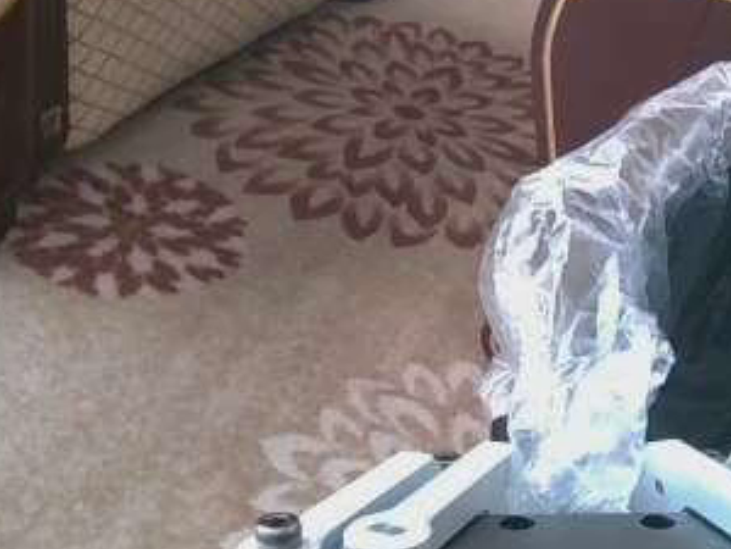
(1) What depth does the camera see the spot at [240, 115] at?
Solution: It's about 46.0 in away.
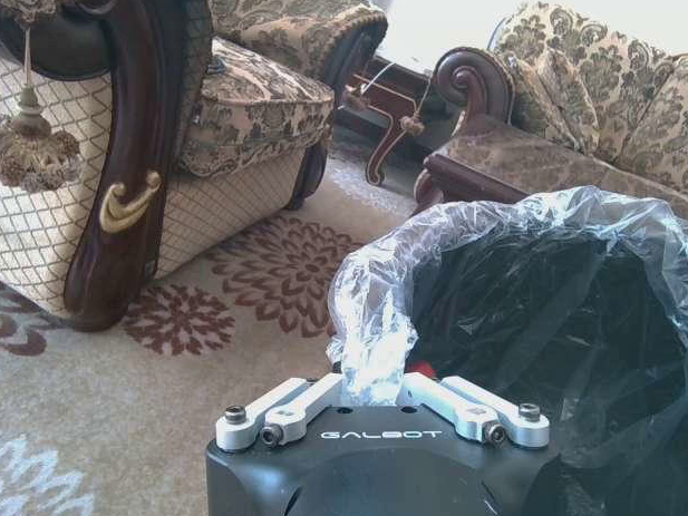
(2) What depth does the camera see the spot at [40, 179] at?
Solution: It's about 18.6 in away.
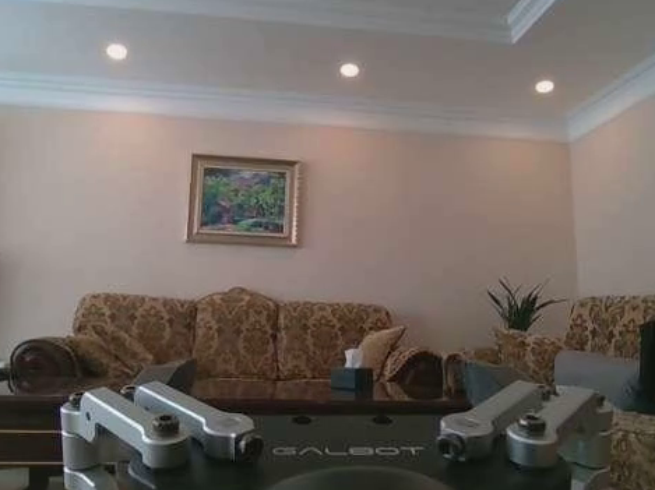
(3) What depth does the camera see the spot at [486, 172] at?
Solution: It's about 166.2 in away.
